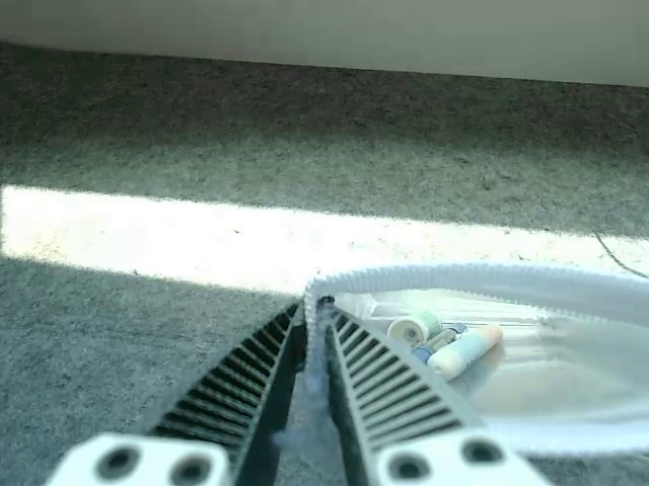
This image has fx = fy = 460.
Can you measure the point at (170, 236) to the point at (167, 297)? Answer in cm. 3.9
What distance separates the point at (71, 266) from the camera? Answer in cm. 27.1
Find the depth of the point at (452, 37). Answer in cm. 34.9
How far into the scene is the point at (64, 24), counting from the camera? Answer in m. 0.345
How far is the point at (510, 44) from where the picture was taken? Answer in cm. 34.7
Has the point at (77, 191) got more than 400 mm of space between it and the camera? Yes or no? No.
